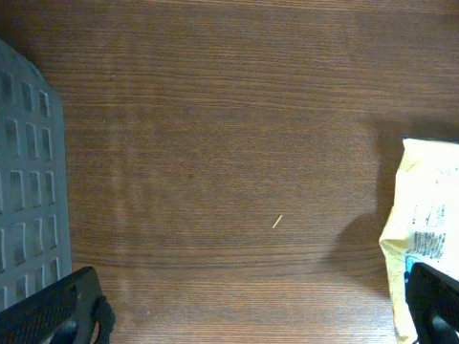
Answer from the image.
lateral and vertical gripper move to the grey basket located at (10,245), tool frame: 6.8 inches to the left; 2.7 inches down
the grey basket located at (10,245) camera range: 8.5 inches
